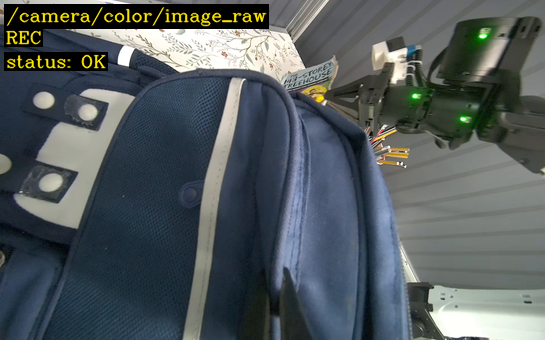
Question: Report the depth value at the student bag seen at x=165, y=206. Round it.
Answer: 0.11m or so.

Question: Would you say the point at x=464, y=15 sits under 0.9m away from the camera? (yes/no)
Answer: Yes.

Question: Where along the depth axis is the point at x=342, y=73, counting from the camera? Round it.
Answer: Somewhere near 0.63m.

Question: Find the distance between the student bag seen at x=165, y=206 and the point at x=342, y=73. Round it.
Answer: About 0.67m.

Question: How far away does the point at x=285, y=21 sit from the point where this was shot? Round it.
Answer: The point at x=285, y=21 sits about 0.64m away.

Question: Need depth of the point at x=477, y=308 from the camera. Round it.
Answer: It's 0.31m away.

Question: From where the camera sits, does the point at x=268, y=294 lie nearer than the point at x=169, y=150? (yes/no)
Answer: Yes.

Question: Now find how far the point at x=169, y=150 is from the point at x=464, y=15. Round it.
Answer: Approximately 0.65m.

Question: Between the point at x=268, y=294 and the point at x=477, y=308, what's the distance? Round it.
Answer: 0.43m or so.

